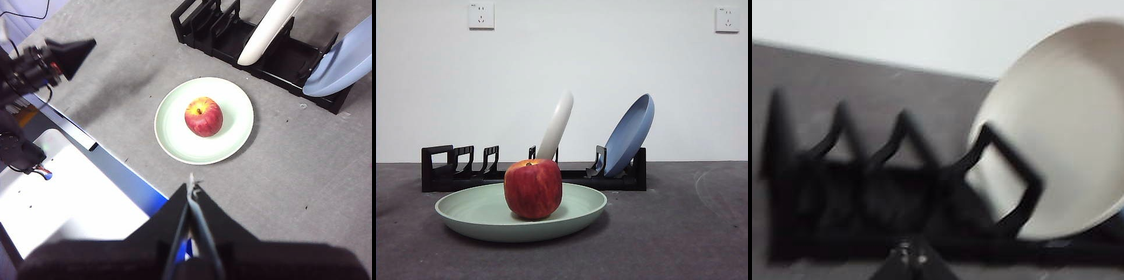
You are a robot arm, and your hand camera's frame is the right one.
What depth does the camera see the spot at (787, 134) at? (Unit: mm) 377 mm
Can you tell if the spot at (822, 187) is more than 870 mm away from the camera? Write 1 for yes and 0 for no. 0
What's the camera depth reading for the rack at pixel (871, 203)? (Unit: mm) 408 mm
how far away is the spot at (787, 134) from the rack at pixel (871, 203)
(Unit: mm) 83 mm
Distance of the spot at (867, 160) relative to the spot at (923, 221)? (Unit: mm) 66 mm
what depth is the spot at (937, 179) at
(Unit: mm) 388 mm
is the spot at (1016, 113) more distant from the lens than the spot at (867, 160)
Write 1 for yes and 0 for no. 1
